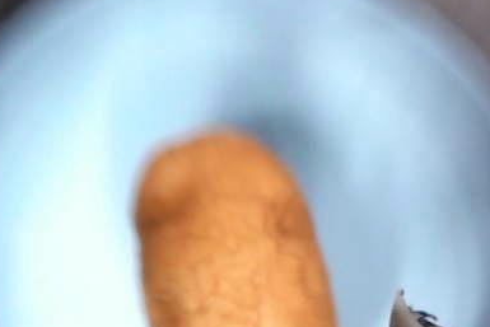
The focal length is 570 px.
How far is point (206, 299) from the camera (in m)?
0.152
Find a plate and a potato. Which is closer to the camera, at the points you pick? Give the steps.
Plate: at (35, 199), depth ≈ 21.0 cm
Potato: at (238, 284), depth ≈ 15.1 cm
Depths: 15.1 < 21.0
Closer to the camera: potato
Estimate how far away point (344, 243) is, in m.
0.202
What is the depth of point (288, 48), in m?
0.195
